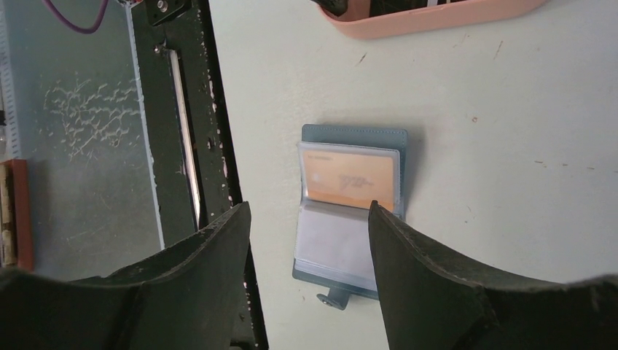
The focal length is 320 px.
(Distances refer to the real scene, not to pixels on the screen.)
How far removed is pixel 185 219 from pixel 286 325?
0.583 ft

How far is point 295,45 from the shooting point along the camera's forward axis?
332 millimetres

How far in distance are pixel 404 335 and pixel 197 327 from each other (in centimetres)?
5.9

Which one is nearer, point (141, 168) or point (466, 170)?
point (466, 170)

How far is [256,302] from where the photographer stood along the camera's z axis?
353 millimetres

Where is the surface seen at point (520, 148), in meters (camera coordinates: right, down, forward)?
(0.164, -0.021, 0.245)

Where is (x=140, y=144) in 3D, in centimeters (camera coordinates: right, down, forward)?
(-23.6, -4.2, 42.9)

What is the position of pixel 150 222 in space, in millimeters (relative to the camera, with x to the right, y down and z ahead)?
(-217, 64, 420)

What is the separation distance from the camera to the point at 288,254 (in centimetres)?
33.5

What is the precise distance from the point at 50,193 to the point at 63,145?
0.09m

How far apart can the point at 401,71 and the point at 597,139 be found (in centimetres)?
15.5

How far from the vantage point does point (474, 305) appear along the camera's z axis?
0.177 feet

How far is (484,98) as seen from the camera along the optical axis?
25.6 cm

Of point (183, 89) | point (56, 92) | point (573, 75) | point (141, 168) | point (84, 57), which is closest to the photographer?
point (573, 75)

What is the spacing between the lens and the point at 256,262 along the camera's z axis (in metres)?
0.35

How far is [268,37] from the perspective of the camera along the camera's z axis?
347mm

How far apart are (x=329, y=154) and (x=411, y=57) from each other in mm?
114

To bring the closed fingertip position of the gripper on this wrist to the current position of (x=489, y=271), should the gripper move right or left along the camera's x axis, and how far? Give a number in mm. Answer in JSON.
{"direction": "right", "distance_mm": 44}

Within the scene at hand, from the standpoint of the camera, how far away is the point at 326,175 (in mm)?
295

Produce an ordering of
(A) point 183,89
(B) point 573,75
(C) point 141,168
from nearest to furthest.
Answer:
(B) point 573,75 → (A) point 183,89 → (C) point 141,168

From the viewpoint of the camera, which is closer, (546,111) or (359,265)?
(546,111)

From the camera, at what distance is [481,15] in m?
0.25

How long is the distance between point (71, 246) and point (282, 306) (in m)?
0.39

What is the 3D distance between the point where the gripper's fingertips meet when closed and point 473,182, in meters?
0.17

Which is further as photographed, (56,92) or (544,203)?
(56,92)

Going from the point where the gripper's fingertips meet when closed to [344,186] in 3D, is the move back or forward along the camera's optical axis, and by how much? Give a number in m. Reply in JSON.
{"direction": "forward", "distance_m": 0.141}

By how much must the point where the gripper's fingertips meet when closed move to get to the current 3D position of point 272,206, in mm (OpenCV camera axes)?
(-42, 18, 195)
